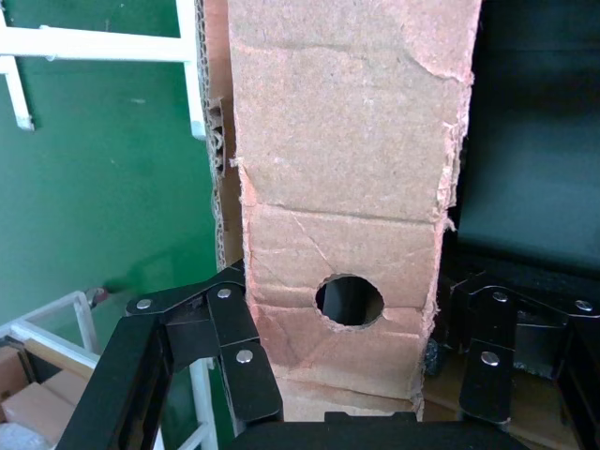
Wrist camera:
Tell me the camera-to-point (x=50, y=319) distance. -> It's 1.766 m away.
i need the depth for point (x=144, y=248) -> It's about 1.703 m away.
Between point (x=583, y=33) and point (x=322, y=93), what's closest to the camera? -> Point (x=322, y=93) is nearer.
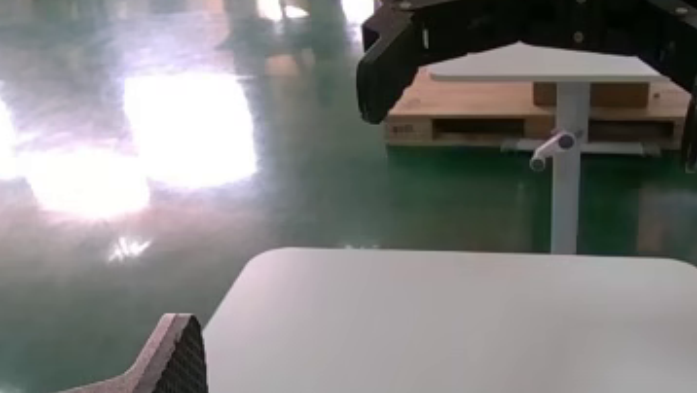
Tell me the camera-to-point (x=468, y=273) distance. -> It's 0.953 m away.
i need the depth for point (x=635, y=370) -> It's about 0.797 m away.
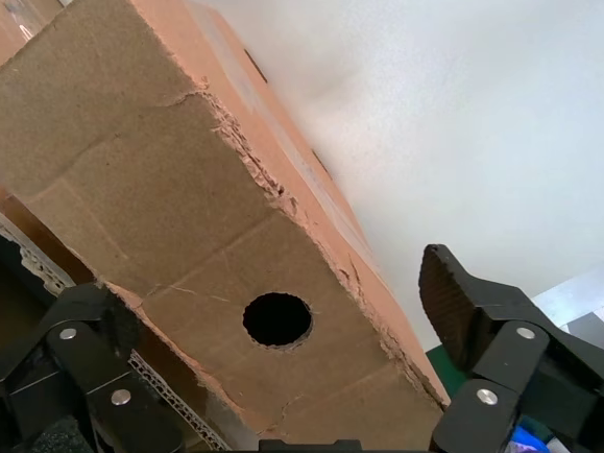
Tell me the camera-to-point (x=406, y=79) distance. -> It's 0.347 m away.
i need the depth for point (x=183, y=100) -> It's about 0.095 m away.
